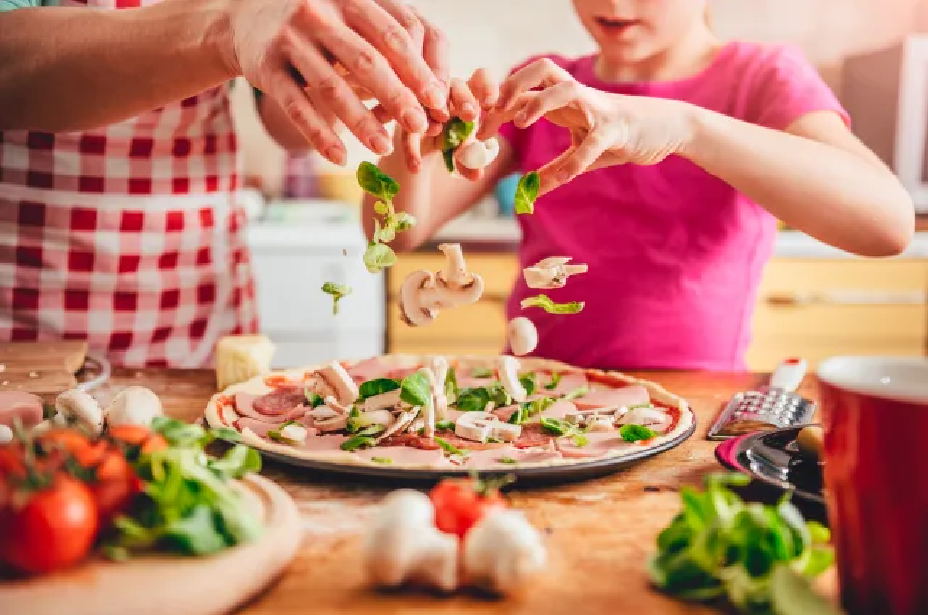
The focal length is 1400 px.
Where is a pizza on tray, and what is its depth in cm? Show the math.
Pixel: (449, 411)
Edge pixels: (206, 411), (692, 416)
Apparent size = sqrt((692 - 206)**2 + (416 - 411)**2) = 486 px
Real size ~ 33.1 cm
Distance from the camera = focal length * real size / apparent size = 1400 * 33.1 / 486 = 95.3 cm
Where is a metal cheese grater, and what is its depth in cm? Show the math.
Pixel: (768, 405)
Edge pixels: (710, 437), (804, 376)
Apparent size = sqrt((804 - 710)**2 + (437 - 376)**2) = 112 px
Real size ~ 7.8 cm
Distance from the camera = focal length * real size / apparent size = 1400 * 7.8 / 112 = 97.5 cm
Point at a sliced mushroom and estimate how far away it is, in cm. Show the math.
Pixel: (439, 288)
Edge pixels: (400, 314), (466, 269)
Apparent size = sqrt((466 - 400)**2 + (314 - 269)**2) = 80 px
Real size ~ 5.6 cm
Distance from the camera = focal length * real size / apparent size = 1400 * 5.6 / 80 = 98.0 cm
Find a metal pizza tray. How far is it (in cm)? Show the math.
Pixel: (520, 473)
Edge pixels: (264, 456), (694, 430)
Apparent size = sqrt((694 - 264)**2 + (456 - 430)**2) = 431 px
Real size ~ 25.7 cm
Distance from the camera = focal length * real size / apparent size = 1400 * 25.7 / 431 = 83.5 cm
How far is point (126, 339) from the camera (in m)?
1.301
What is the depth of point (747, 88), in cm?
127.0
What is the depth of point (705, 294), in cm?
127.4
